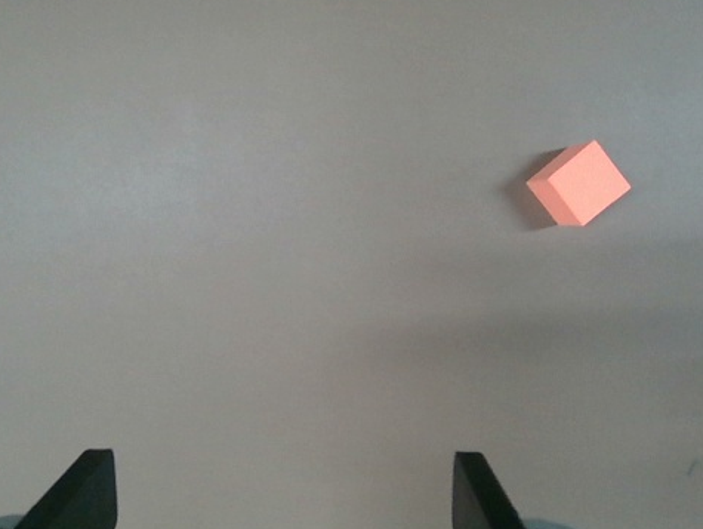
The spot at [318, 300] appears at a camera distance of 64.1 cm.
The spot at [62, 193] appears at a camera distance of 62.0 cm.
Measured in 3D, the distance from the spot at [459, 234] to the spot at [318, 300] is 17.1 cm.
Between the spot at [422, 455] and the spot at [614, 494], the distance is 22.8 cm.
